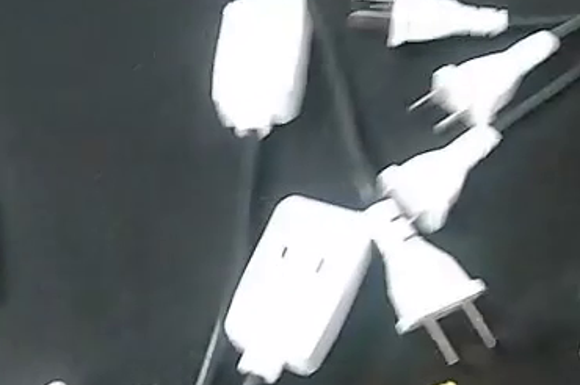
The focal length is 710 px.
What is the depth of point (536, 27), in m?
0.255
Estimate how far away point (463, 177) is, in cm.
22.7
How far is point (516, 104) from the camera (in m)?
0.243
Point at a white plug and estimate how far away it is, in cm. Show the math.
Position in the image: (295, 293)
Edge pixels: (259, 374), (334, 205)
Apparent size = sqrt((334 - 259)**2 + (374 - 205)**2) = 185 px
Actual size ~ 5.7 cm
Distance = focal length * actual size / apparent size = 710 * 5.7 / 185 = 21.9 cm
